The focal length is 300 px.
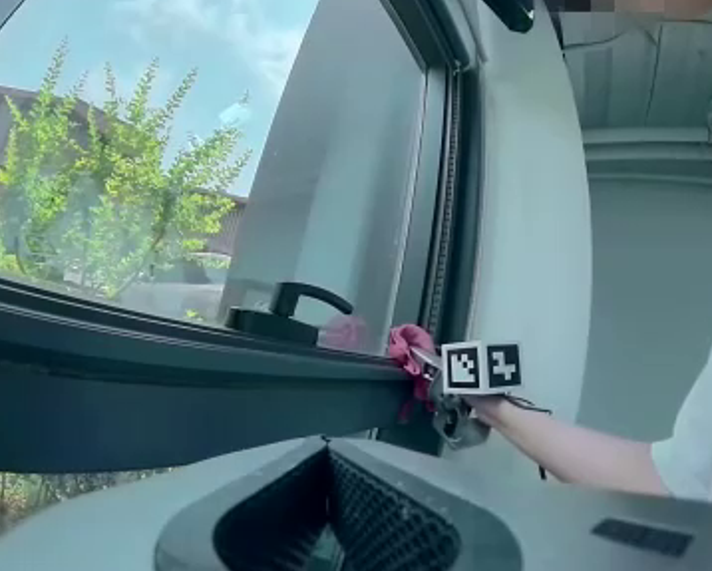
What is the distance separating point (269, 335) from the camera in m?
0.273

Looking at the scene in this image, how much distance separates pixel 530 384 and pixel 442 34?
0.775 m

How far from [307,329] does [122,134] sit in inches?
10.62

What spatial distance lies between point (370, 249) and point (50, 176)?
486 millimetres

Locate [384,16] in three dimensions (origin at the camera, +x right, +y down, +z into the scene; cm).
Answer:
(8.1, -61.4, 55.4)

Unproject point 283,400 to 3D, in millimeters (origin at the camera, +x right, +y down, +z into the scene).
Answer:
(-65, 106, 255)

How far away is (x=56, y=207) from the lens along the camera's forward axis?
169 mm

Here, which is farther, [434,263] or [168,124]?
[434,263]

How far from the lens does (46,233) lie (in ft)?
0.536

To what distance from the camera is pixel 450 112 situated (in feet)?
2.111

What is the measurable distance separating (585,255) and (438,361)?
1.129ft

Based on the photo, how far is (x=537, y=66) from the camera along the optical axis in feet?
2.003

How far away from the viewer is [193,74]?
0.825ft

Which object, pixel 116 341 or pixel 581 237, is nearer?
pixel 116 341

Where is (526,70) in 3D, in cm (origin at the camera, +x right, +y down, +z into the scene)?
(44.6, -54.3, 62.7)

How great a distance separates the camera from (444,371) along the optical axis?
393 millimetres

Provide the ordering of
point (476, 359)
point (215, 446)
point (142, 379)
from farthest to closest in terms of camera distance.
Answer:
1. point (476, 359)
2. point (215, 446)
3. point (142, 379)

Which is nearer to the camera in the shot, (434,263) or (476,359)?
(476,359)

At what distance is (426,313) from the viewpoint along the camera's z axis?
56.5 centimetres

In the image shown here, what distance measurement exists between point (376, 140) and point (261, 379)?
0.502 meters

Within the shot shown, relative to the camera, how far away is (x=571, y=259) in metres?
0.504

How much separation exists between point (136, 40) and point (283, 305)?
311 millimetres

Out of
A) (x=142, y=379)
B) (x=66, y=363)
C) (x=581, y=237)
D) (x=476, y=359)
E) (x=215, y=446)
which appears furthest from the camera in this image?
(x=581, y=237)
